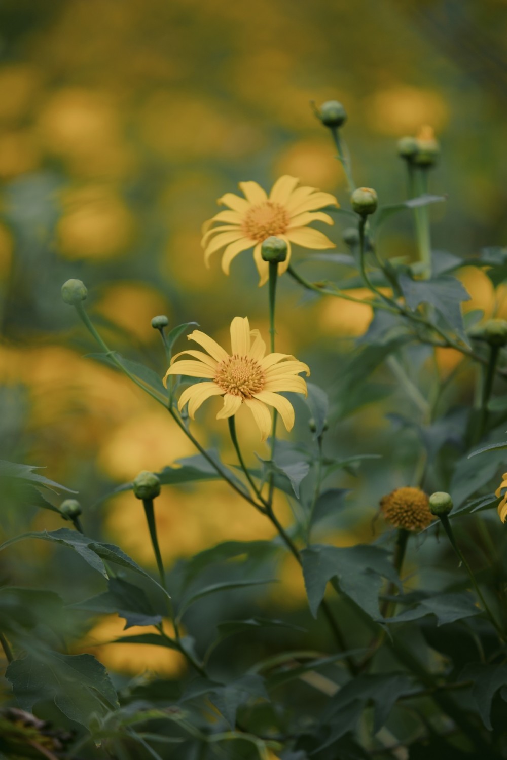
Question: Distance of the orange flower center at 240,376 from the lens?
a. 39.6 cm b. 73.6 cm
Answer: b.

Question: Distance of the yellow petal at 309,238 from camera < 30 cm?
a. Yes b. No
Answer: b.

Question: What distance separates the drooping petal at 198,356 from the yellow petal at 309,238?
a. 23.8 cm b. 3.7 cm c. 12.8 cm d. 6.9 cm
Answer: c.

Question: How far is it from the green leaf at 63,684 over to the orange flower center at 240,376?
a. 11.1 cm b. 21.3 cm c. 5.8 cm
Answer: b.

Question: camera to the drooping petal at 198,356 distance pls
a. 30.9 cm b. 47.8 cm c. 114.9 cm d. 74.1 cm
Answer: d.

